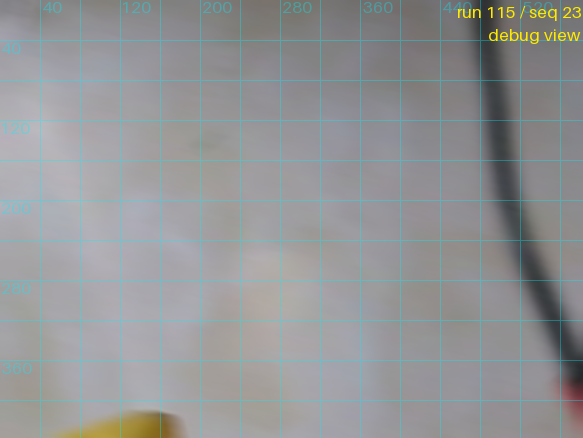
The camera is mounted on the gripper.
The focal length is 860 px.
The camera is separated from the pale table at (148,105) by 6.0 in.
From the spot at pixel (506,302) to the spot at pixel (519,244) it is 0.4 in.
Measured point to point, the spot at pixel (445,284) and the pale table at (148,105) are 2.4 in apart.
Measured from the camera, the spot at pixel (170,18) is 5.9 in away.
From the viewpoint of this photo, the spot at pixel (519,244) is 5.6 in away.
